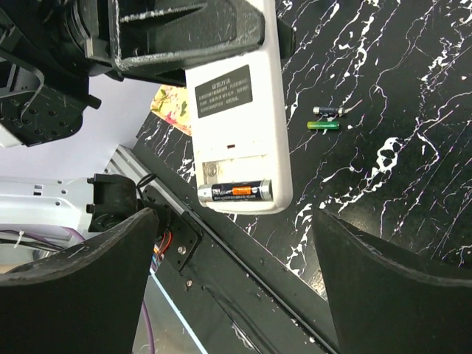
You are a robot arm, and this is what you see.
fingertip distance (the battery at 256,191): 1 in.
